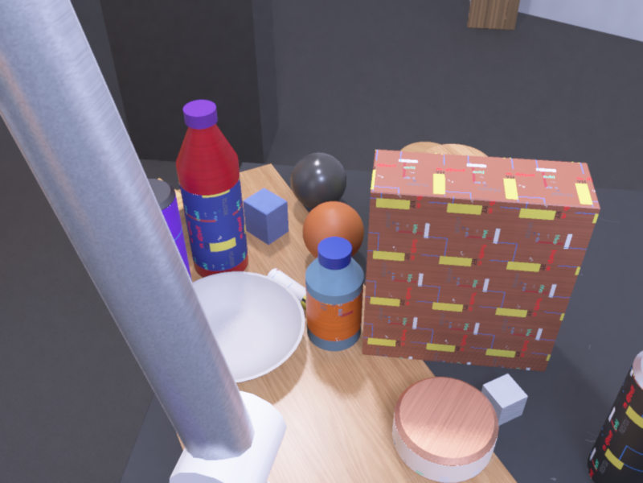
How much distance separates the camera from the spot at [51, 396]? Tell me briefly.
Looks like 1486 millimetres.

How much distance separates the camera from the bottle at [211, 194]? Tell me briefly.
Looks like 646 millimetres.

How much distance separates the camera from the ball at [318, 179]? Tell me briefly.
Looks like 767 millimetres.

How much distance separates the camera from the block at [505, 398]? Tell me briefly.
Looks like 576 millimetres.

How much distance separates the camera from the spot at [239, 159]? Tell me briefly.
Looks like 2124 millimetres.

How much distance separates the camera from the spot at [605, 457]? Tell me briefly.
Looks like 518 millimetres.

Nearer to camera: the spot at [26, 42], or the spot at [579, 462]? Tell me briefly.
Going with the spot at [26, 42].

